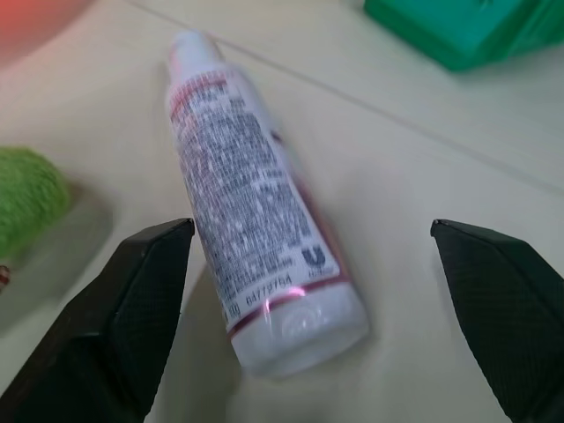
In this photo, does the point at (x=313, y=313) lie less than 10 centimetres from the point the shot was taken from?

yes

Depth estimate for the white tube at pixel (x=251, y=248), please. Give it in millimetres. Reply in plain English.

The range from the camera to the white tube at pixel (x=251, y=248) is 85 millimetres.

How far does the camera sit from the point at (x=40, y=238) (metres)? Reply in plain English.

The point at (x=40, y=238) lies at roughly 0.108 metres from the camera.

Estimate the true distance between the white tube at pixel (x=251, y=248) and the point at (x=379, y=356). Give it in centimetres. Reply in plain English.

The Euclidean distance from the white tube at pixel (x=251, y=248) to the point at (x=379, y=356) measures 5.5 centimetres.

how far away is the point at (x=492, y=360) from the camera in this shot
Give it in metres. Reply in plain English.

The z-distance from the camera to the point at (x=492, y=360) is 0.072 metres.

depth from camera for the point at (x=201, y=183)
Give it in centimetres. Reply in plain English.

The point at (x=201, y=183) lies at roughly 10.2 centimetres from the camera.

